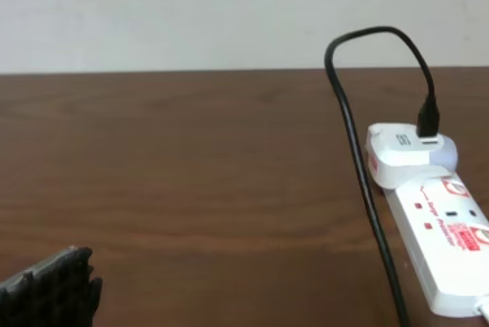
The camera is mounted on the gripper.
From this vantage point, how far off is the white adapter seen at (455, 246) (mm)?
I'd estimate 289 mm.

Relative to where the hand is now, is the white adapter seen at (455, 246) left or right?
Right, no doubt.

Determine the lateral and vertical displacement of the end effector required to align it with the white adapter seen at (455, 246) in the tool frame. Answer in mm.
It's 112 mm to the right and 120 mm down in the gripper's frame.

